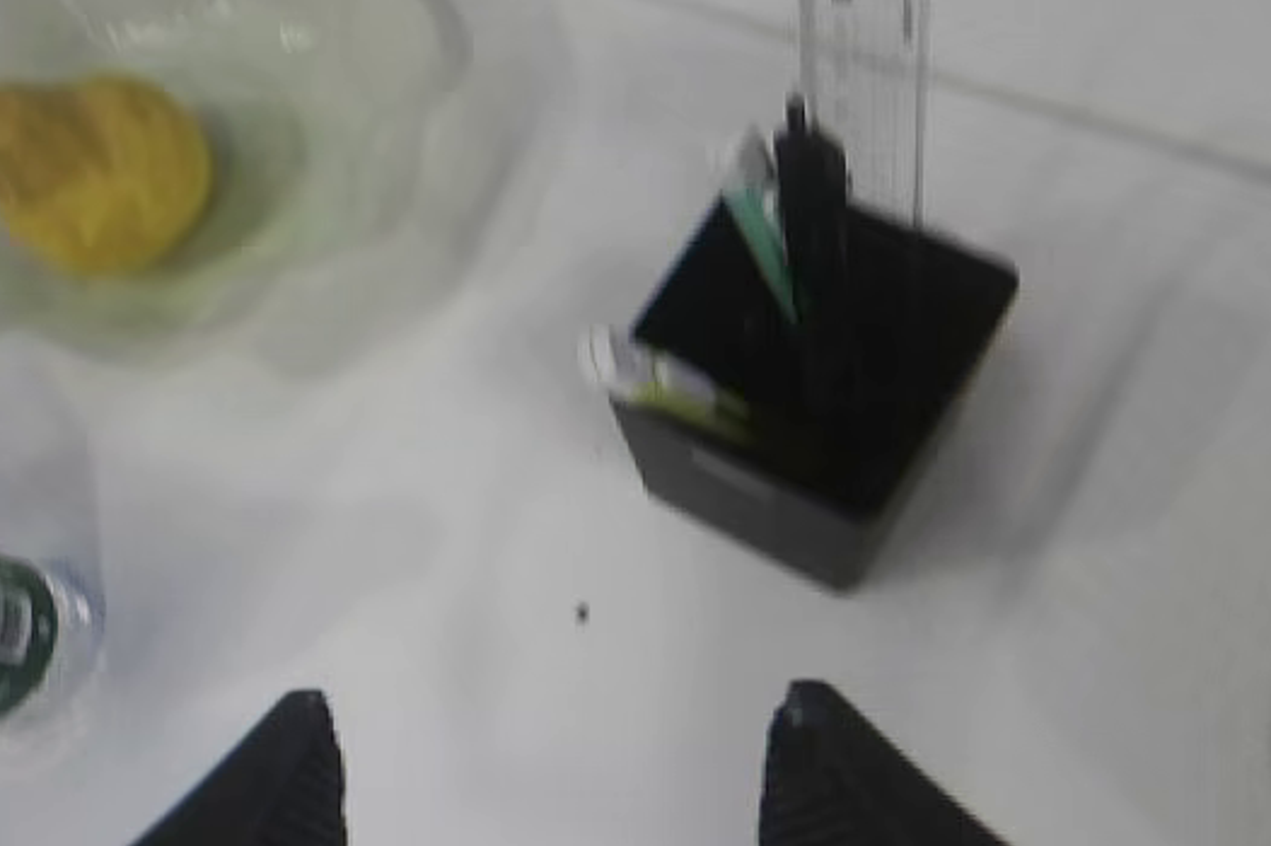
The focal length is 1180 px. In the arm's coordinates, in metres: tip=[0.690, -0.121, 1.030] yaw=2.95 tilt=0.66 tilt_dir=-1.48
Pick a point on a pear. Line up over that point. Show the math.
Pear: pixel (83, 167)
Spot straight below the gripper: (697, 715)
Gap right in the image ≈ -0.196 m
Gap up in the image ≈ 0.180 m
Image right, in the arm's axes = (cos(yaw), sin(yaw)) = (cos(2.95), sin(2.95)) = (-0.982, 0.190)
Image up, in the arm's axes = (-sin(yaw), cos(yaw)) = (-0.190, -0.982)
Move = gap right · image right + gap up · image up = -0.196 · (-0.982, 0.190) + 0.180 · (-0.190, -0.982) = (0.158, -0.214) m
Goal = tip + move = (0.690, -0.121) + (0.158, -0.214) = (0.848, -0.335) m
Length of the move = √(0.158² + (-0.214)²) = 0.266 m
Lined up before the move (within 0.02 m)? 0.266 ≥ 0.02, so no
